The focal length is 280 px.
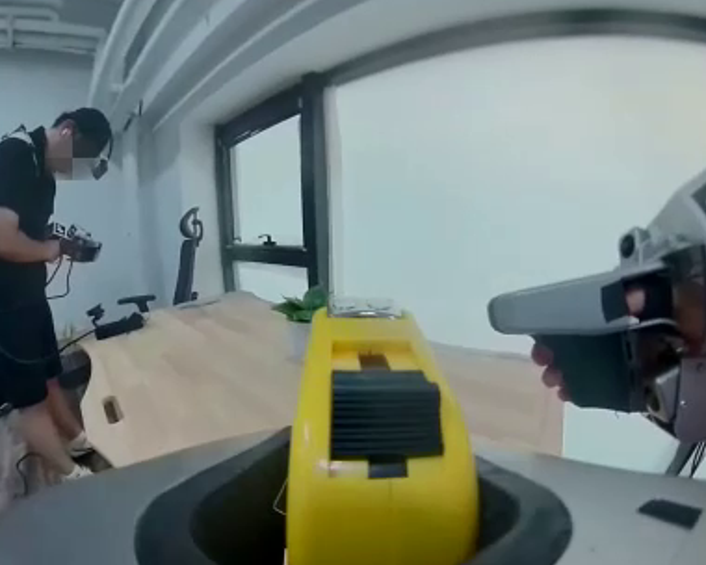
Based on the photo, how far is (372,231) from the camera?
49.86 inches

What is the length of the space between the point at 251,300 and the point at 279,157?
85.7cm

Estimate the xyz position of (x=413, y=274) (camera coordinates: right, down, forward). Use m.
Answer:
(0.257, -0.037, 1.177)

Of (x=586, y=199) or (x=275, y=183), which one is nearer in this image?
(x=586, y=199)

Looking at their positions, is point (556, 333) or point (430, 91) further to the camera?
point (430, 91)

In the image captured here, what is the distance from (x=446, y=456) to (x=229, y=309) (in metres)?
1.15

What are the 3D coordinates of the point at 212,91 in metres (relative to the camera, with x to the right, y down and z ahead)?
(-0.756, -1.046, 1.273)

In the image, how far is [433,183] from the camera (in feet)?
3.46

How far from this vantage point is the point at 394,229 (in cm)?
119.7

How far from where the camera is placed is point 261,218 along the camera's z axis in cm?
173.5

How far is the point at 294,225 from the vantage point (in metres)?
1.55

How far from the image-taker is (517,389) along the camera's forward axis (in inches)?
20.01

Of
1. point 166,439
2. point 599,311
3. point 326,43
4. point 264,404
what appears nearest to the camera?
point 599,311

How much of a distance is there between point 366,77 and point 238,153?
1054mm

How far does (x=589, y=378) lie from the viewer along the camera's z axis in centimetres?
15.1

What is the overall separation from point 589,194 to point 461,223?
460 millimetres

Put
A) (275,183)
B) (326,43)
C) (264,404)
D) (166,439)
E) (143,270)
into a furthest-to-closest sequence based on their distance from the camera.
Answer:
(143,270)
(275,183)
(326,43)
(264,404)
(166,439)

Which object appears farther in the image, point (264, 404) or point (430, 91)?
point (430, 91)

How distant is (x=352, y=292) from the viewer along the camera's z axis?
4.599 feet

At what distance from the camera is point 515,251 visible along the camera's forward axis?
918mm

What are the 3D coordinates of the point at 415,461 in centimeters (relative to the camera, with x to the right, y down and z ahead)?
(1.7, 5.0, 6.8)

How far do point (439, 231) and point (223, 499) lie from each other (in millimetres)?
1116

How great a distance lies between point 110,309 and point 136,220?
0.87 meters
